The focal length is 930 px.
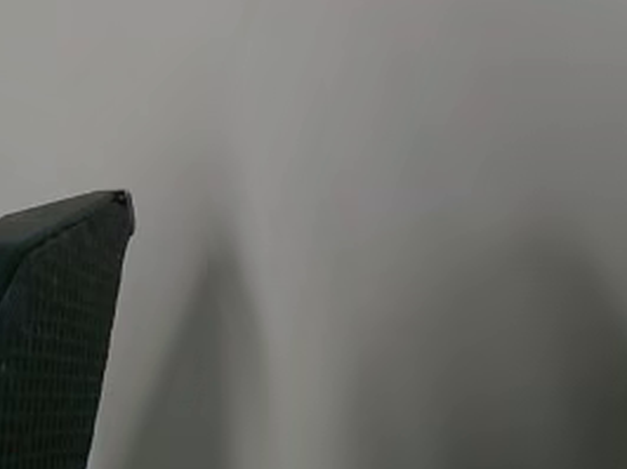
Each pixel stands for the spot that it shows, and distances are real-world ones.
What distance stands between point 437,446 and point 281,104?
5.7 centimetres

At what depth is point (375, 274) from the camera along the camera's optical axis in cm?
12.2

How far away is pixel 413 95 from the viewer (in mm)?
138

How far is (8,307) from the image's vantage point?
7.1cm

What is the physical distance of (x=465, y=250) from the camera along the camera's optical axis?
0.399 feet

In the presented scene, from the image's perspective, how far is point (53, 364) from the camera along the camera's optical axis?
3.17 inches

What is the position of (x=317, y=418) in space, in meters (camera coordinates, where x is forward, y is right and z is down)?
(0.113, 0.001, 0.022)

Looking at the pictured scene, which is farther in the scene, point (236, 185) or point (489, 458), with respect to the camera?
point (236, 185)

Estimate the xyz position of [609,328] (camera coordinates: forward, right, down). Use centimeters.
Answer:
(11.5, 3.7, 1.2)

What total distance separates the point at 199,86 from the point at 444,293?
0.053m

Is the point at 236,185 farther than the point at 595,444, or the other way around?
the point at 236,185

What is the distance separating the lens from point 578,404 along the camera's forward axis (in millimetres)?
111

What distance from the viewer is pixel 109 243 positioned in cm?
10.1

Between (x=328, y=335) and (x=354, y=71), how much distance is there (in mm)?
45

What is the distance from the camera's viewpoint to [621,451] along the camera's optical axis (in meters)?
0.107

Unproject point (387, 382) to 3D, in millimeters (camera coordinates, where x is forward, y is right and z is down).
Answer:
(116, 9, 18)

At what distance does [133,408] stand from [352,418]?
27 millimetres

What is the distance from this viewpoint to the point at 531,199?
0.124m

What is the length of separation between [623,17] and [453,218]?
0.152 ft

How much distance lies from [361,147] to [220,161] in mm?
21
